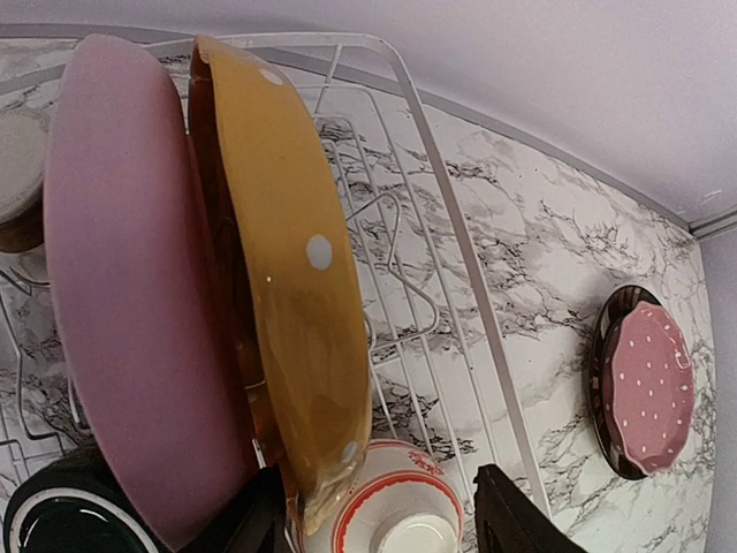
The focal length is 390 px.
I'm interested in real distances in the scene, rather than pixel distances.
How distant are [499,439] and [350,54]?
1.257 ft

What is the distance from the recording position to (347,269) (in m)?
0.079

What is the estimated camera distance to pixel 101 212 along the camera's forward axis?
5.3 cm

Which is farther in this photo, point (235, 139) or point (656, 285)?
point (656, 285)

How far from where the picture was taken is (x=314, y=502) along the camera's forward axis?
0.275ft

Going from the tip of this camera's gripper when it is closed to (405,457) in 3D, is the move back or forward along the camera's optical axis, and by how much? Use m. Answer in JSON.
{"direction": "forward", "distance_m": 0.120}

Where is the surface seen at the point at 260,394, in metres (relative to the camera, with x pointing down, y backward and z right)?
(0.022, -0.073, -0.023)

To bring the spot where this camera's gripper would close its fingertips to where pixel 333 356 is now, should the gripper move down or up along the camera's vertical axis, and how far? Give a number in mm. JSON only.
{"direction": "up", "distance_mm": 39}

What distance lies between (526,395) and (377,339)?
0.497 ft

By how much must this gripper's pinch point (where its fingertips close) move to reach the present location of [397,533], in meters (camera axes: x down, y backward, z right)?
(0.073, -0.076, 0.010)

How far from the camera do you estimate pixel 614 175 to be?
473 millimetres

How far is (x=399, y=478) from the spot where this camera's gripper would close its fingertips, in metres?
0.118

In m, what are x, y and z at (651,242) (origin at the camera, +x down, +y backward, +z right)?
(-0.062, -0.472, 0.406)

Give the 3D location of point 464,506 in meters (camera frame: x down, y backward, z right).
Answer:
(0.178, -0.274, 0.072)

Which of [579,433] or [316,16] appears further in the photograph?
[579,433]

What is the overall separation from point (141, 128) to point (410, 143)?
0.307 m

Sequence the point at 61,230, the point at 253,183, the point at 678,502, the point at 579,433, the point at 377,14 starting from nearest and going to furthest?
the point at 61,230
the point at 253,183
the point at 377,14
the point at 579,433
the point at 678,502

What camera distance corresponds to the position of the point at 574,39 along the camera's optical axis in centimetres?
28.9

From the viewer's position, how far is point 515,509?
67 millimetres

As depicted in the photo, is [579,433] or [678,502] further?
[678,502]

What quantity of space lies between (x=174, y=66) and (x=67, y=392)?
0.277m

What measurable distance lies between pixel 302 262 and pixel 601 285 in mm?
426

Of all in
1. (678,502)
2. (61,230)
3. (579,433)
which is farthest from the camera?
(678,502)

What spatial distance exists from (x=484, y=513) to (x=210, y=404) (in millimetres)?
69

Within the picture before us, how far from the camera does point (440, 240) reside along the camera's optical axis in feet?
1.067

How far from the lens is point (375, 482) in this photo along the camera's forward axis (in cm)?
19.4

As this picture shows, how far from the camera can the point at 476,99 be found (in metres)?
0.390
